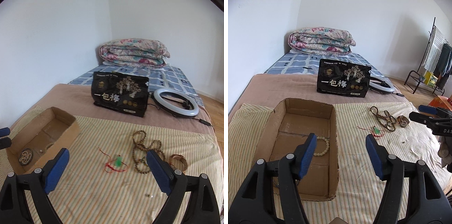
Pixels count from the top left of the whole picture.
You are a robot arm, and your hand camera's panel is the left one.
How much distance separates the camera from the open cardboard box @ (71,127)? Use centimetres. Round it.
Maybe 29 centimetres.
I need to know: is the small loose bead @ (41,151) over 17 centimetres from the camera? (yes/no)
yes
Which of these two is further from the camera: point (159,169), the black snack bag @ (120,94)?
The black snack bag @ (120,94), by depth.
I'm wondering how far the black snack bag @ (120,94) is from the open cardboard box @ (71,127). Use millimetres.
About 220 millimetres apart.
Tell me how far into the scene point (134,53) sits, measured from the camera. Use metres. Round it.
That's 0.95 metres.
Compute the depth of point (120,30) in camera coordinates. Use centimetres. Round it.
Approximately 120 centimetres.
